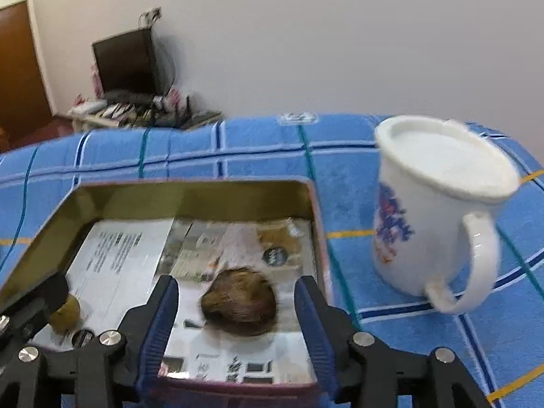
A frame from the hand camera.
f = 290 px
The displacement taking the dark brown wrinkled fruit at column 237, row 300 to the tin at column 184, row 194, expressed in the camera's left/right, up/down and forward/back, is 0.04 meters to the left, 0.06 meters up and 0.08 meters forward.
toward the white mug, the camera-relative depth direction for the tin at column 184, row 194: closer
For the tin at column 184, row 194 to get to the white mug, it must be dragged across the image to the right.
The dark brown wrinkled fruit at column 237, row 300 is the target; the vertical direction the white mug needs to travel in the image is down.
